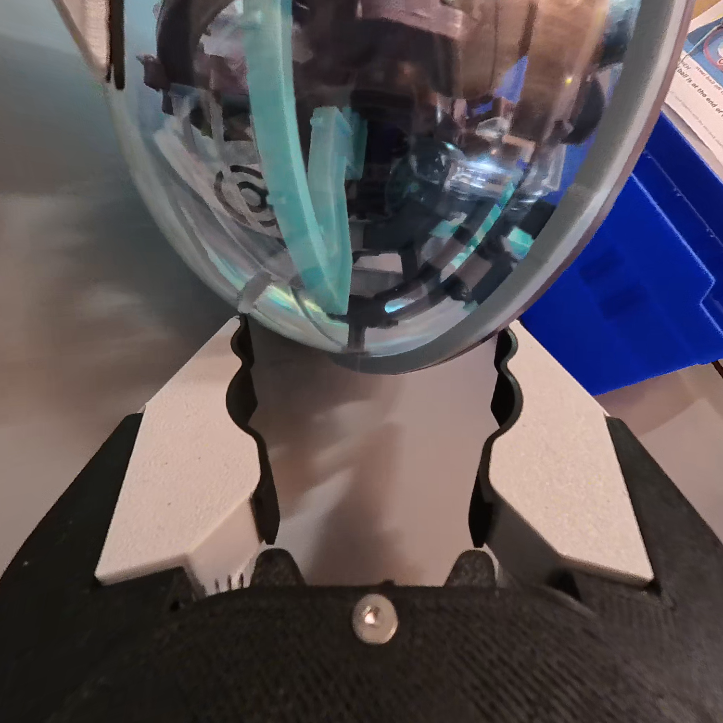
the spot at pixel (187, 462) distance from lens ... 8 cm.
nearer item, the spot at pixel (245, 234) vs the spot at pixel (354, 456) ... The spot at pixel (245, 234).
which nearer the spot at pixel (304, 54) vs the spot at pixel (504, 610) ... The spot at pixel (504, 610).
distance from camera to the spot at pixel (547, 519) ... 7 cm.
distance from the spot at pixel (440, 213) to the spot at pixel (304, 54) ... 4 cm.
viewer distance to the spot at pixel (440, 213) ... 9 cm.
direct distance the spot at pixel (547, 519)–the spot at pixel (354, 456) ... 11 cm.
